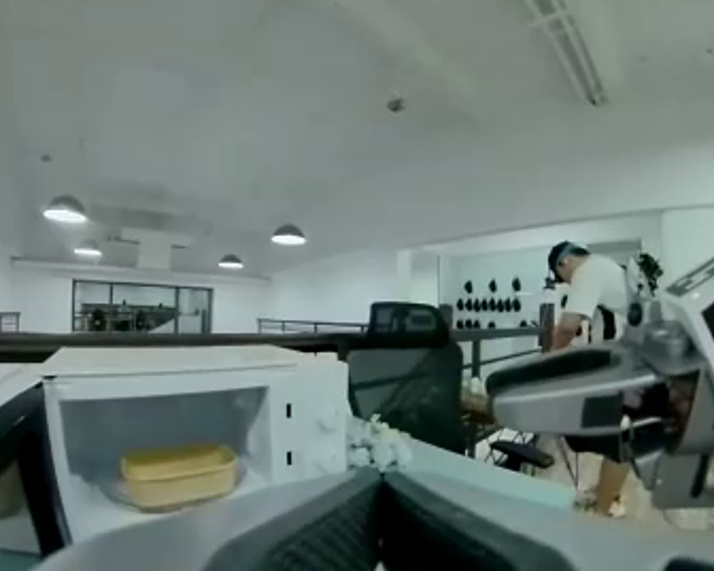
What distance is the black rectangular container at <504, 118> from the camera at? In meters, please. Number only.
No black rectangular container in view
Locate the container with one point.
<177, 470>
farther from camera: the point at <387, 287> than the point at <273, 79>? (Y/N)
Y
